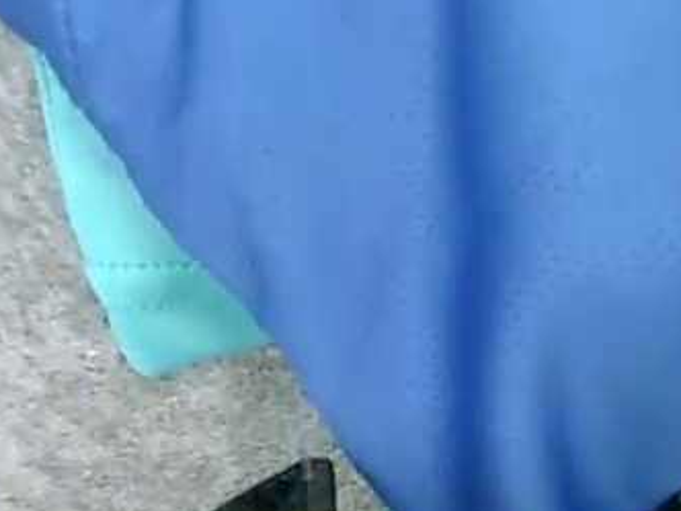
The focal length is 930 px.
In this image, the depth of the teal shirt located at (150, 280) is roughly 138 mm.
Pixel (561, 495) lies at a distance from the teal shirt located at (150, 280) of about 66 mm.
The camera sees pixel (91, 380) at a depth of 159 mm.
